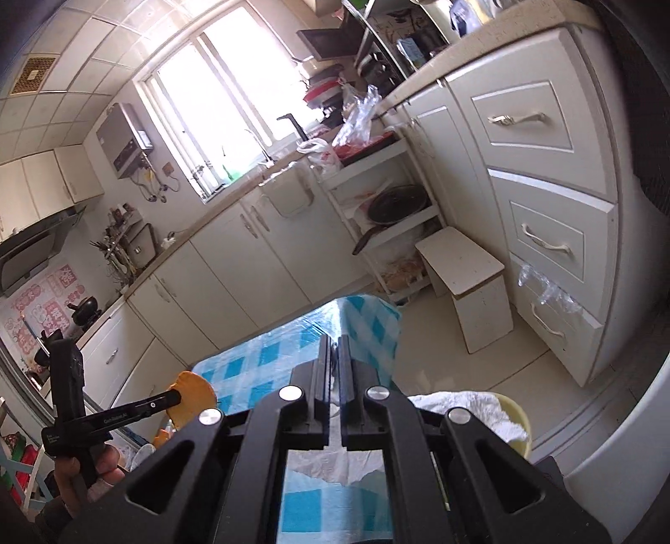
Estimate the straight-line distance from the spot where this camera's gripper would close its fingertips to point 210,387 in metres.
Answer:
0.185

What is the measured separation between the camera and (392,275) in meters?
1.029

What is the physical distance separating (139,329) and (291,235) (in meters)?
1.218

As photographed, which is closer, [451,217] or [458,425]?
[458,425]

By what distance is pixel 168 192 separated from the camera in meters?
1.510

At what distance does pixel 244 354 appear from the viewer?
0.561 metres

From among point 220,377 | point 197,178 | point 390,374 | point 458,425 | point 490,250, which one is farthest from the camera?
point 197,178

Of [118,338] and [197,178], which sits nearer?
[118,338]

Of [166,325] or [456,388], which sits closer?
[456,388]

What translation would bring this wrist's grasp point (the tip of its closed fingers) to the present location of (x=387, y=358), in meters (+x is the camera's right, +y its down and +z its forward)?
(0.128, 0.155, 0.478)

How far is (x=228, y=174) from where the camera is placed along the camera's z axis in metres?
1.557

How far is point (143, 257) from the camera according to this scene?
5.153 ft

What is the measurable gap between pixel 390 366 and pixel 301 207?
0.718 meters

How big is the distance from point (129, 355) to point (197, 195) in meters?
1.165

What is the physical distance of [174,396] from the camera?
0.733 ft

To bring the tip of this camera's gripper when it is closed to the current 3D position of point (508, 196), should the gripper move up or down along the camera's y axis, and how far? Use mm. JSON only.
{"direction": "up", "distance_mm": 209}

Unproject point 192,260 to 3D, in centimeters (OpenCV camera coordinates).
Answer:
(-75.5, -10.8, 121.9)

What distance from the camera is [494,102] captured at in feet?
0.919

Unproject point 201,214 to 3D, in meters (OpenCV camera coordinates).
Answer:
(-0.941, -0.469, 1.608)

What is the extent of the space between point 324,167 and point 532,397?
100.0cm

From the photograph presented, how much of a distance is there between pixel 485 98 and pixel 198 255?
52.65 inches

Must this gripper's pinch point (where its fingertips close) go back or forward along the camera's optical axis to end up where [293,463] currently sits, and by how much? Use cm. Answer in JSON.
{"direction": "forward", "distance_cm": 13.3}

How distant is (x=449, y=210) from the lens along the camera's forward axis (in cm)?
84.1

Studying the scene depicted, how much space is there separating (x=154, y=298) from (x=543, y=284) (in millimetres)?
1790

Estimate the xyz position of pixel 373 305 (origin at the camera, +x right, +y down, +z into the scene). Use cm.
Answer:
(9.8, 6.2, 64.5)

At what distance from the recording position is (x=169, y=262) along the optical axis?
1213mm

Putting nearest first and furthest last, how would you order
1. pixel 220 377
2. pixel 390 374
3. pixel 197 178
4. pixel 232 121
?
pixel 220 377, pixel 390 374, pixel 232 121, pixel 197 178
